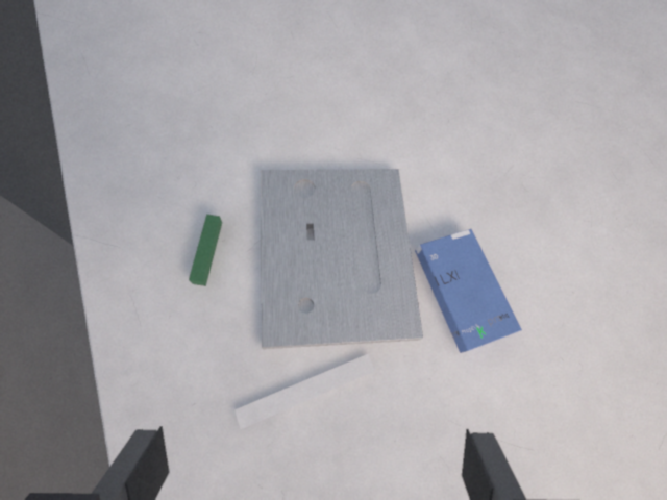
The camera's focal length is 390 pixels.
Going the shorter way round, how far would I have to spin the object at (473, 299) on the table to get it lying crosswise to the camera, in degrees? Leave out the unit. 70
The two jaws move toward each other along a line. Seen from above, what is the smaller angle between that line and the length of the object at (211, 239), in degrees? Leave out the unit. 83
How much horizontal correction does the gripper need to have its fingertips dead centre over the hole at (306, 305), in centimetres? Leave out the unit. 9.5
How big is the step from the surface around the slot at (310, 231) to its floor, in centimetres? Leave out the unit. 1.2
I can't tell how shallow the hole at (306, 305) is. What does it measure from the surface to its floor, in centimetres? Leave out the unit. 0.7
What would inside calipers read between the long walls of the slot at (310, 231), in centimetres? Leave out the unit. 0.7
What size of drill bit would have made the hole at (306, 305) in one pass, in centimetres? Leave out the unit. 1.4
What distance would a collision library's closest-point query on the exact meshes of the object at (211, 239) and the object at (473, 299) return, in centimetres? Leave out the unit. 19.2
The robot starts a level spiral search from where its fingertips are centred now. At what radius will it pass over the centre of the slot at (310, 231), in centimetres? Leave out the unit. 16.6
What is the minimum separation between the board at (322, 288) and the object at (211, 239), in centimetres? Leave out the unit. 3.8
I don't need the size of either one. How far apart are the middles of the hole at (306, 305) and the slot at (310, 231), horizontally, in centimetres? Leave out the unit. 7.2
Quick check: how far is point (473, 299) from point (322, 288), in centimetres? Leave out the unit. 14.0
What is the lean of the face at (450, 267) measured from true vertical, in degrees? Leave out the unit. 90
